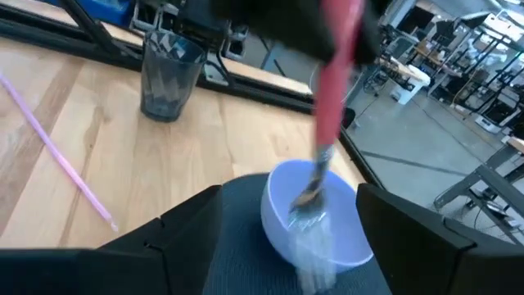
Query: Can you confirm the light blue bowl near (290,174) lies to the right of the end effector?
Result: yes
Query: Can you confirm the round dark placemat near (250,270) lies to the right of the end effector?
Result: no
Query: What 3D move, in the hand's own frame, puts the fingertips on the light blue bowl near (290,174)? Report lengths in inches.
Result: right 0.9 inches, then down 3.9 inches, then forward 8.6 inches
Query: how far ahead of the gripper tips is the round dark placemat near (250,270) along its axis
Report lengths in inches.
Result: 5.3 inches
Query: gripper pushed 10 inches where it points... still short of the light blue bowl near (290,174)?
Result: no
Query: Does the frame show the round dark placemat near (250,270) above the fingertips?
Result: no
